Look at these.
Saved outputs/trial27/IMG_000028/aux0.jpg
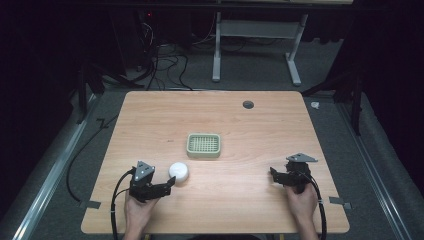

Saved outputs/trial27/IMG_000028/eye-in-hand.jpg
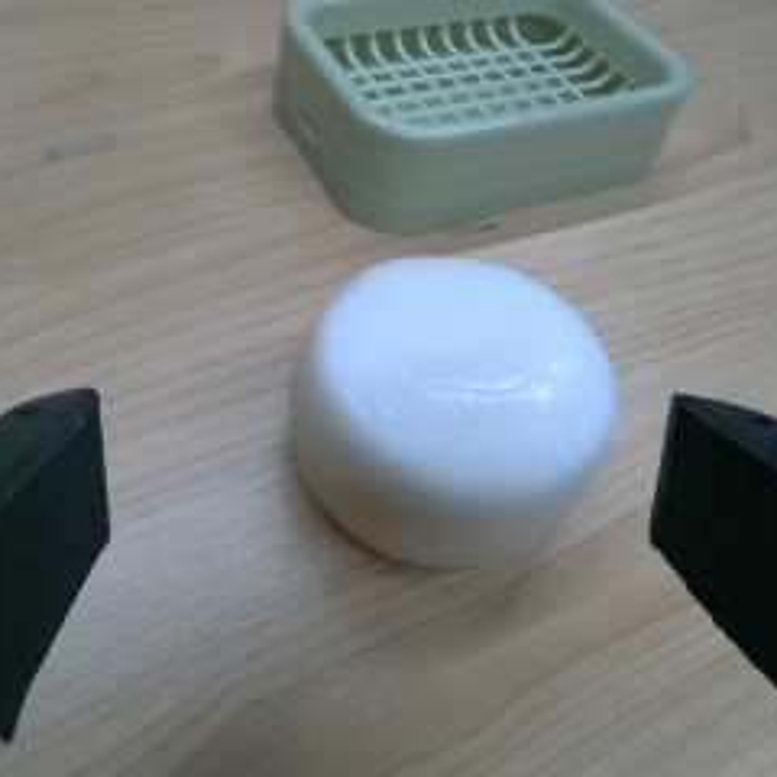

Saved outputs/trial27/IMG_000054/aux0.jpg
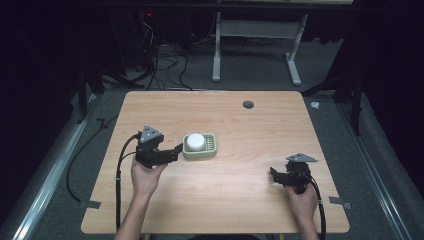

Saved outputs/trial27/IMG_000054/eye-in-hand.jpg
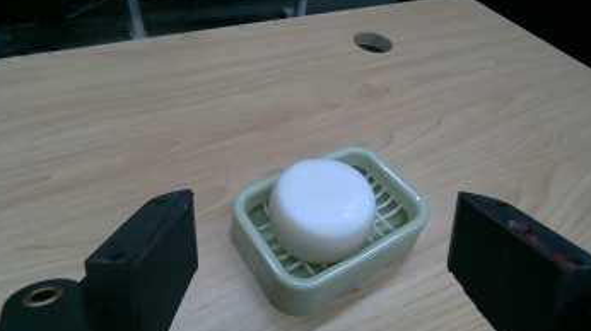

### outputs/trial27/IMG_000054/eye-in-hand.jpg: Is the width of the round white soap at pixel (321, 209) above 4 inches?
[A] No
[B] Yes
A

